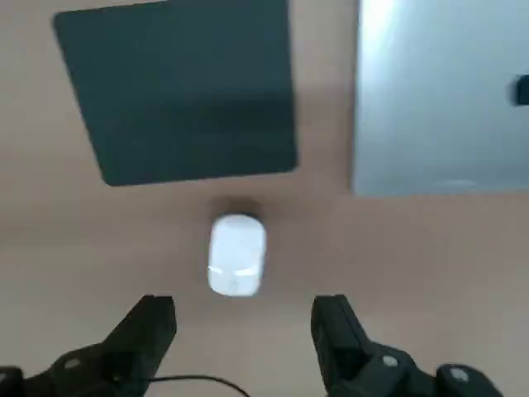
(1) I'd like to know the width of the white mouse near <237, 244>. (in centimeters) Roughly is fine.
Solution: 6
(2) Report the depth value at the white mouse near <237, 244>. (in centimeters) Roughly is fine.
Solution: 35
